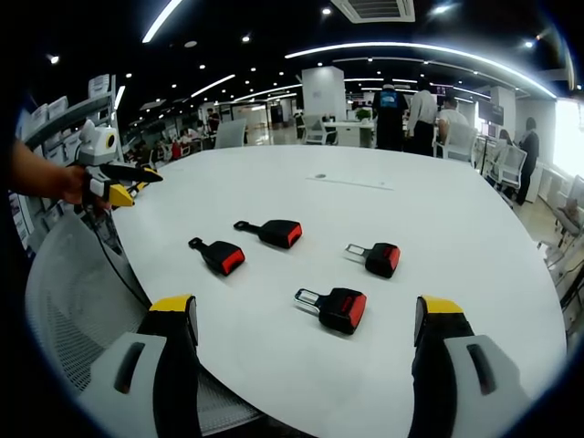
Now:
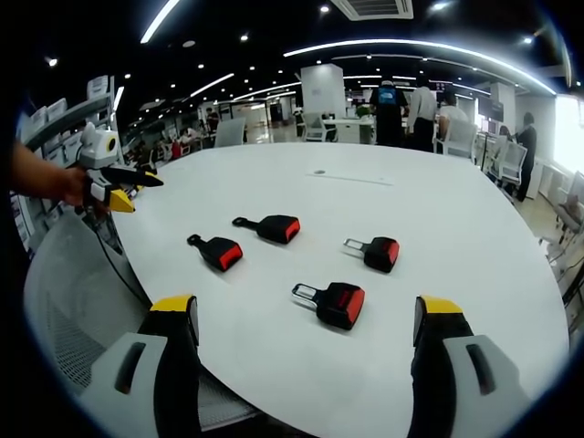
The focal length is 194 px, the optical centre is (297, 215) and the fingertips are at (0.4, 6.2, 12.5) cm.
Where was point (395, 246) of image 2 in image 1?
[396, 252]
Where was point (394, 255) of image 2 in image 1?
[395, 261]
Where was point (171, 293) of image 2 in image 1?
[170, 293]
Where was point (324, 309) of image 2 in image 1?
[326, 314]
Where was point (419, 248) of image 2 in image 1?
[419, 253]
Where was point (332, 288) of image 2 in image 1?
[335, 294]
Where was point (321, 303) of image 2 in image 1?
[324, 308]
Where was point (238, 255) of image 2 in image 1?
[240, 259]
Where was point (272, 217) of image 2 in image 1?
[274, 222]
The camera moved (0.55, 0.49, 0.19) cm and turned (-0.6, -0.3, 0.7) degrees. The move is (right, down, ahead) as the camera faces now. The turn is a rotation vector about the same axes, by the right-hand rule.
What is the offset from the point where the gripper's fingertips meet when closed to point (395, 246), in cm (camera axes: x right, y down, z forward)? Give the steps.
Match in image 1: (396, 252)
Lens distortion: too large to triangulate
Depth by eye ≈ 26.3 cm
Right of the camera ≈ 14.7 cm
Down from the camera ≈ 4.8 cm
Offset = (right, down, depth) - fingertips = (14.7, 4.8, 26.3) - (0.4, 6.2, 12.5) = (14.3, -1.4, 13.8) cm
Would the fingertips close on that exact spot? no
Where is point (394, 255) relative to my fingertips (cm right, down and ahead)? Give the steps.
Match in image 1: (395, 261)
Lens distortion: too large to triangulate
Depth by eye ≈ 25.5 cm
Right of the camera ≈ 14.2 cm
Down from the camera ≈ 6.0 cm
Offset = (right, down, depth) - fingertips = (14.2, 6.0, 25.5) - (0.4, 6.2, 12.5) = (13.8, -0.2, 13.0) cm
Would the fingertips close on that exact spot? no
